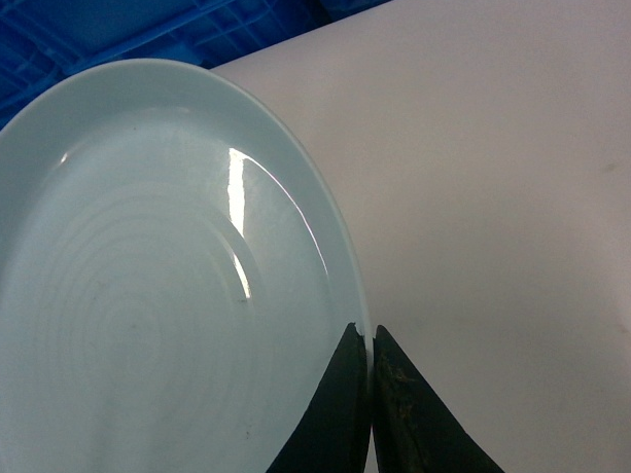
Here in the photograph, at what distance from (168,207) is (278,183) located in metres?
0.04

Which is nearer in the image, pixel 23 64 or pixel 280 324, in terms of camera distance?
pixel 280 324

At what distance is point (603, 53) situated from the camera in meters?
0.24

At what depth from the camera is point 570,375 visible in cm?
18.8

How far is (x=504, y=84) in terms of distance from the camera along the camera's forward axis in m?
0.26

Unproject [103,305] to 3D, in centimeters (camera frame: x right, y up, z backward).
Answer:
(-7.2, -2.4, -14.1)

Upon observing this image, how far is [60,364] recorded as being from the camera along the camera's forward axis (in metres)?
0.15

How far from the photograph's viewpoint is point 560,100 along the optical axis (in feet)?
0.80

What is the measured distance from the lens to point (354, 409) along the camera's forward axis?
7.1 centimetres

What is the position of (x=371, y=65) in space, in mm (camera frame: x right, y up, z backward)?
(44, 137, -329)

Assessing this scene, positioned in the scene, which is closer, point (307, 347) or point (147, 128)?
point (307, 347)

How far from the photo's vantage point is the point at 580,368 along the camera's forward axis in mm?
188

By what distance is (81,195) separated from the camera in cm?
15.3

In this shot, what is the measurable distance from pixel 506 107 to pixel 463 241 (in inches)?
3.73

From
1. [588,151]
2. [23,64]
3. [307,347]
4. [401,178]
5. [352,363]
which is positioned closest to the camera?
[352,363]

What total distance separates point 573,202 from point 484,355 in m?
0.10

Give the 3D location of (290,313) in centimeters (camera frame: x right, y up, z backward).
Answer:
(-0.7, -2.2, -11.5)

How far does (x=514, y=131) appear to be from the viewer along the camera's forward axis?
24.8 cm

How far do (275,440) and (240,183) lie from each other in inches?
2.95

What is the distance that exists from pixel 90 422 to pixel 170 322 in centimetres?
4.7

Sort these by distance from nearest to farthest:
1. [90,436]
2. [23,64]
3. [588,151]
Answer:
[90,436]
[588,151]
[23,64]

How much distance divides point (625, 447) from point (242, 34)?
1.426 ft

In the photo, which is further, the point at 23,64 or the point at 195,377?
the point at 23,64
